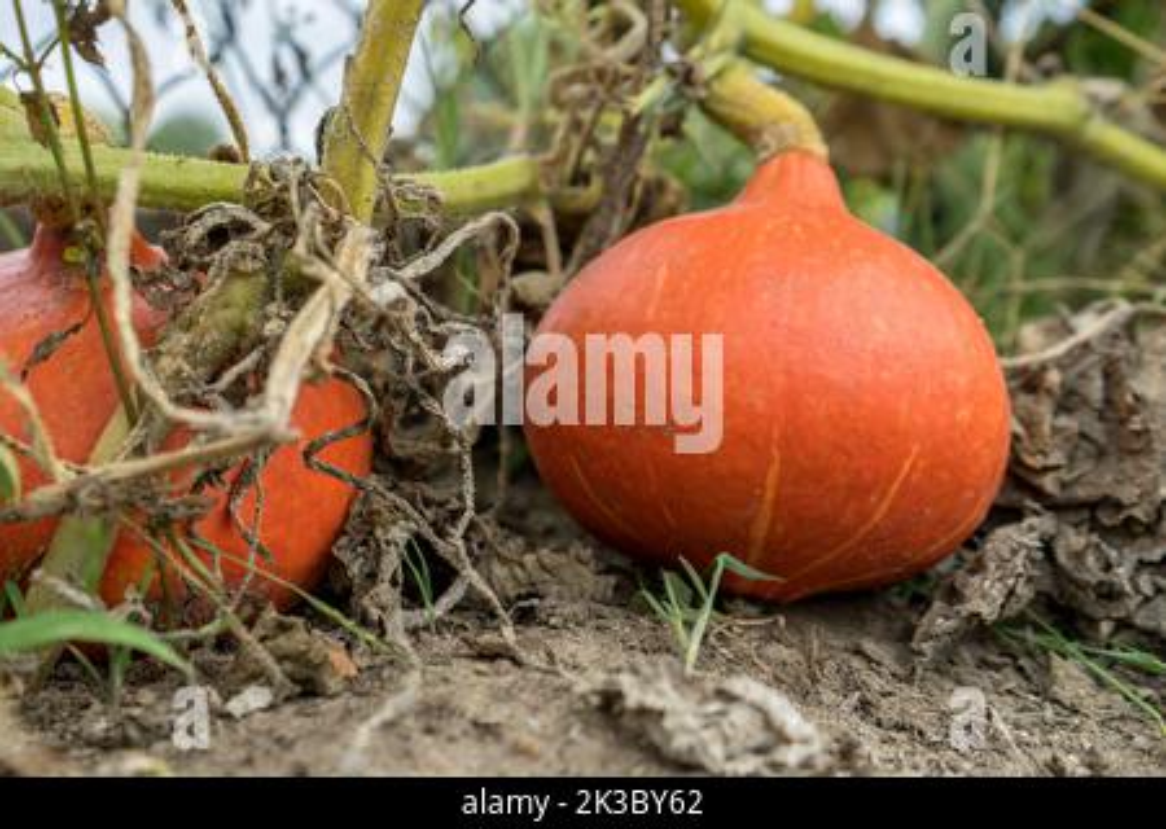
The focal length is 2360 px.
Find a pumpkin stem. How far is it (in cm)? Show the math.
Position in the image: (763, 115)
Endpoints: (708, 84), (827, 154)
Span in pixels = √((827 - 708)² + (154 - 84)²) = 138 px
Physical span ≈ 5.2 cm
Distance from the camera = focal length · physical span / span in pixels = 2360 · 5.2 / 138 = 88.9 cm
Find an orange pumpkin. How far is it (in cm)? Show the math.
Position in the image: (796, 395)
Endpoints: (548, 317), (1004, 467)
Span in pixels = √((1004 - 548)² + (467 - 317)²) = 480 px
Physical span ≈ 16.0 cm
Distance from the camera = focal length · physical span / span in pixels = 2360 · 16.0 / 480 = 78.7 cm
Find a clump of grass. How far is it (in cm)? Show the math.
Position in the image: (695, 602)
Endpoints: (672, 633), (731, 555)
Span in pixels = √((731 - 672)² + (633 - 555)²) = 98 px
Physical span ≈ 3.3 cm
Distance from the camera = focal length · physical span / span in pixels = 2360 · 3.3 / 98 = 79.5 cm
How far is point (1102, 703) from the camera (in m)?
0.789
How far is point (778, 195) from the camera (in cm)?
84.4
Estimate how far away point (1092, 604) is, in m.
0.835
